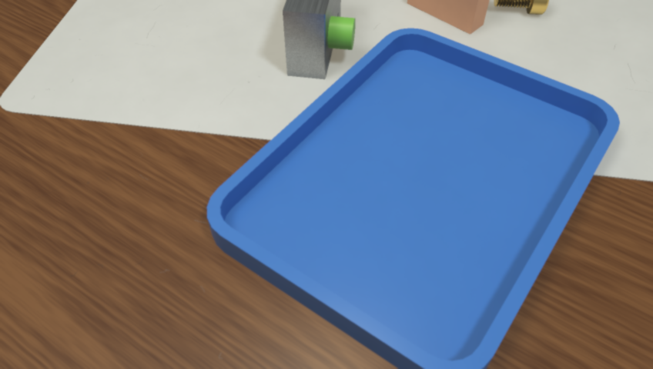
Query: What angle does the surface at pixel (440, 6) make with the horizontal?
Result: 90 deg
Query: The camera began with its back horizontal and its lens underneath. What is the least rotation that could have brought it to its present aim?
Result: 40 deg
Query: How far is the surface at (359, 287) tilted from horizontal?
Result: 0 deg
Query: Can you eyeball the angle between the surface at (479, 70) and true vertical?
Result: 1 deg
